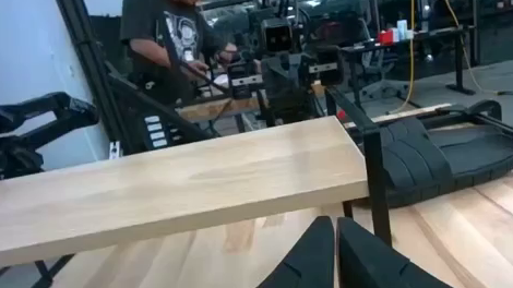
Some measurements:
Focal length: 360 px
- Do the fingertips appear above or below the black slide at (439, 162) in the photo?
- The fingertips appear below the black slide at (439, 162) in the photo.
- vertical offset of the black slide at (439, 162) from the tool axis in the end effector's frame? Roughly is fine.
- The TCP, moving up or down in the gripper's frame to center on the black slide at (439, 162), needs to go 0.10 meters down.
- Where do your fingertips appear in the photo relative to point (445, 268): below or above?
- The fingertips appear above point (445, 268) in the photo.
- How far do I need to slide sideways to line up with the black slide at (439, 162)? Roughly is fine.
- The lateral offset of the black slide at (439, 162) from the gripper fingertips is 0.17 meters to the right.
